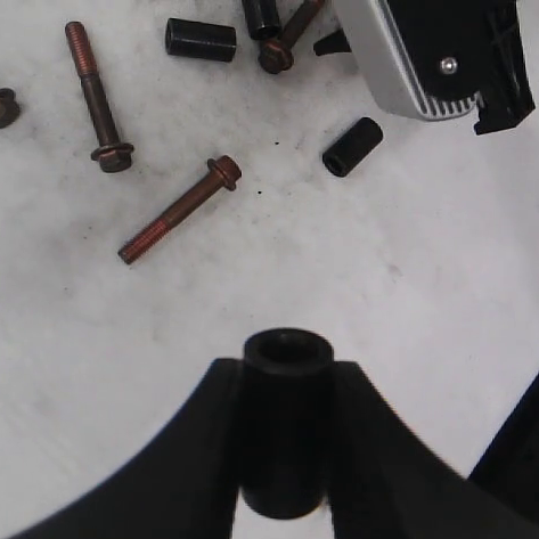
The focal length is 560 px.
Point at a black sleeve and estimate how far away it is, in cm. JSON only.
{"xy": [287, 424], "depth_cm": 10.3}
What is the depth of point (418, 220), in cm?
33.8
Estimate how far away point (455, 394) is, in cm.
33.6
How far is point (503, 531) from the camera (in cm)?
6.2
